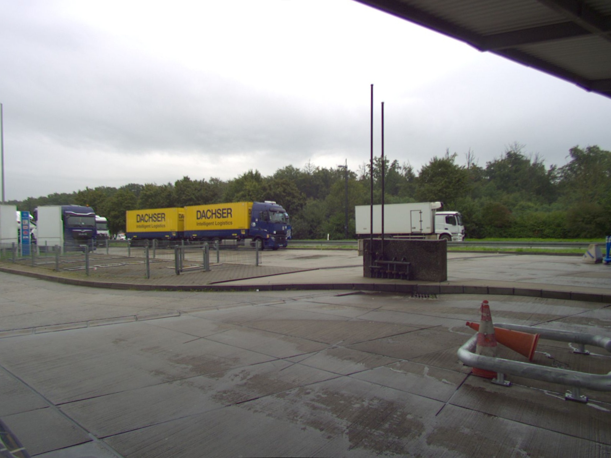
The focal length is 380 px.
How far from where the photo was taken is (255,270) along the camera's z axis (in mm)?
13115

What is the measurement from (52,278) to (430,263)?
11.7 metres

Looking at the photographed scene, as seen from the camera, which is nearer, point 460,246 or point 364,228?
point 460,246

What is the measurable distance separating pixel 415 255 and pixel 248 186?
4530 cm

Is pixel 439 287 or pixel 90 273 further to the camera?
pixel 90 273

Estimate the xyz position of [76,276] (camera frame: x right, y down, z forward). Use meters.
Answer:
(-7.47, 1.50, 12.08)

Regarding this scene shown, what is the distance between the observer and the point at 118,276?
1142cm

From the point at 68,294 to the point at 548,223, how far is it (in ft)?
141

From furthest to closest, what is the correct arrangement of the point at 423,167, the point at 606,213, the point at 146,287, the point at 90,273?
1. the point at 423,167
2. the point at 606,213
3. the point at 90,273
4. the point at 146,287

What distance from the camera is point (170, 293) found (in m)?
9.51

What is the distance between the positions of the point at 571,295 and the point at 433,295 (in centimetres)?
265

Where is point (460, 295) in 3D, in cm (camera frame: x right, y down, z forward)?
(351, 145, 880)

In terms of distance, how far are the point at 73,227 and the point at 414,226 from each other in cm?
2923

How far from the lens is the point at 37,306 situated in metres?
7.87

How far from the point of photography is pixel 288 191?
5402cm

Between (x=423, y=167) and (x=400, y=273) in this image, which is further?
(x=423, y=167)

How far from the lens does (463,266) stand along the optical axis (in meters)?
15.8

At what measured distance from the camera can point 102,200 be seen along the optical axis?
243 feet

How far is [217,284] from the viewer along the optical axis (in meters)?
9.70

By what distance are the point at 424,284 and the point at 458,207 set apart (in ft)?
115

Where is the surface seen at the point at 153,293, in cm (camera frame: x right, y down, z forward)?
(-389, 159, 957)

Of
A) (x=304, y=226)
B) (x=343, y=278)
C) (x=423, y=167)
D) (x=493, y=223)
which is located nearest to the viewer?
(x=343, y=278)

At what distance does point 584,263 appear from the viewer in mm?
17063
